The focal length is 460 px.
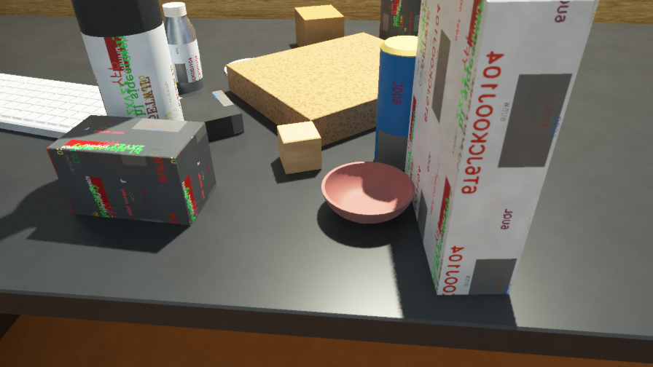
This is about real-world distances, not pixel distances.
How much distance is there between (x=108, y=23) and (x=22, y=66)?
0.505 m

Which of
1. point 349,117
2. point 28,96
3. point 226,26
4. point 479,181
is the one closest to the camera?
point 479,181

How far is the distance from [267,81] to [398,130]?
0.225m

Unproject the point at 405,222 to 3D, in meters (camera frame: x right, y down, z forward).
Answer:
(0.074, 0.036, 0.430)

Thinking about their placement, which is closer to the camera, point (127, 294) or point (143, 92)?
point (127, 294)

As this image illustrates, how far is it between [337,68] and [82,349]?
1.275 meters

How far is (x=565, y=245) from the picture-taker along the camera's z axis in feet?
1.315

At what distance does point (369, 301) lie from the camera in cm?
35.3

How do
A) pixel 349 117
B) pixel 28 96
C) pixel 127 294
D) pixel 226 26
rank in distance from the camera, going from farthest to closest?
pixel 226 26 > pixel 28 96 > pixel 349 117 > pixel 127 294

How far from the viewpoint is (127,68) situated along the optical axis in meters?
0.438

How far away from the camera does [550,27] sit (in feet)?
0.790

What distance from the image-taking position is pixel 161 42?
0.452 metres

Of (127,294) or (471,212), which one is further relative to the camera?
(127,294)

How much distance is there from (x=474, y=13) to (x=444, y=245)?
0.157m

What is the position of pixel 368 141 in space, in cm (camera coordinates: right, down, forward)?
(5.1, -5.1, 55.8)

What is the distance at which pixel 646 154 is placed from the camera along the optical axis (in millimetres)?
525

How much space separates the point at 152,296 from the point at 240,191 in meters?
0.148

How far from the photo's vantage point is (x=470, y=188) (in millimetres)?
299

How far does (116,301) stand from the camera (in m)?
0.360

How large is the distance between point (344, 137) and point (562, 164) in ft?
0.814

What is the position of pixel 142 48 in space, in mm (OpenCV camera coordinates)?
(-174, -128, 435)

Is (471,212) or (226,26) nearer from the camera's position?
(471,212)

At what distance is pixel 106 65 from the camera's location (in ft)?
1.428
